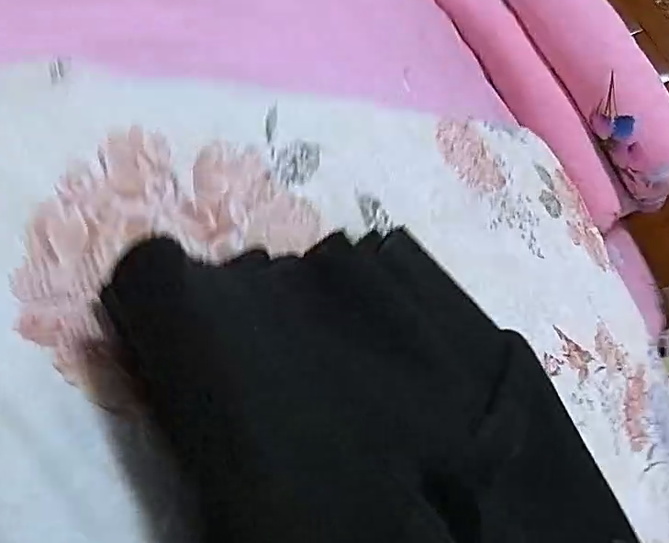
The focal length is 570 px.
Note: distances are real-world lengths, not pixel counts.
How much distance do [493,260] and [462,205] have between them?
41 millimetres

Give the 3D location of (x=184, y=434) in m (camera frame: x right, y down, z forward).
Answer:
(-0.035, 0.036, 0.125)

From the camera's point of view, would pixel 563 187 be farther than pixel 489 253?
Yes

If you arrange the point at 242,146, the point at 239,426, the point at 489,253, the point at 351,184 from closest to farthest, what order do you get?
the point at 239,426 < the point at 242,146 < the point at 351,184 < the point at 489,253

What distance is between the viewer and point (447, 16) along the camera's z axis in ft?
3.62

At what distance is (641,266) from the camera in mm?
1369

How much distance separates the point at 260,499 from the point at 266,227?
0.413ft

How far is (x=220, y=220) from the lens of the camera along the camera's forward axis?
0.21 meters

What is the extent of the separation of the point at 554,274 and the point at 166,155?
33.3 centimetres

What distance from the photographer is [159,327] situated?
136 mm

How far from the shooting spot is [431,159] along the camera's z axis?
37.0 centimetres

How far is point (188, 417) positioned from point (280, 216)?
0.12 metres

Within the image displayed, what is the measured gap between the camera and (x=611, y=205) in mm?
1051

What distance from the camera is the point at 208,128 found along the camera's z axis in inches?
9.03

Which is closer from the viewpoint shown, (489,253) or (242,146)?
(242,146)

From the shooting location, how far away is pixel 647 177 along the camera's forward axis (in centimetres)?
97.9

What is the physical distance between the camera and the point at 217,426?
123 mm

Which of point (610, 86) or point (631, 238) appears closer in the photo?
point (610, 86)

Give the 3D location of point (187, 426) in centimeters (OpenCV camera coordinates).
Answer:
(-3.5, 3.5, 12.5)

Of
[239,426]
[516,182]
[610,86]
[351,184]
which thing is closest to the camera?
[239,426]

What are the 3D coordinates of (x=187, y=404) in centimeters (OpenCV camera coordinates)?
(-3.5, 3.0, 12.7)

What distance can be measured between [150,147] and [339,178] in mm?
103

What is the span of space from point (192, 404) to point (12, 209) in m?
0.09
